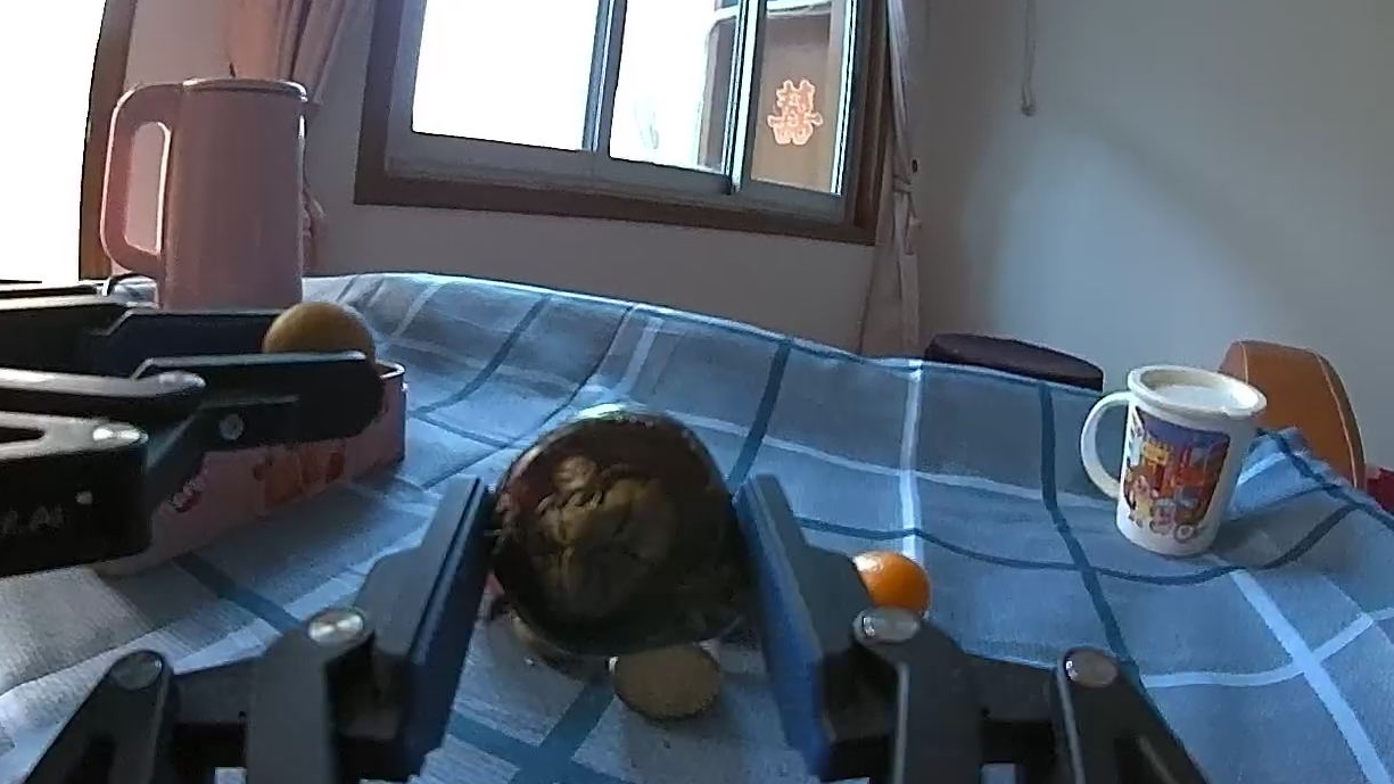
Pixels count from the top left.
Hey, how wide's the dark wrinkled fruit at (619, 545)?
~1.5 inches.

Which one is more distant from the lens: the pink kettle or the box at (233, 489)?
The pink kettle.

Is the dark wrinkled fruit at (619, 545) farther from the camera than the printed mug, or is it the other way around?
The printed mug.

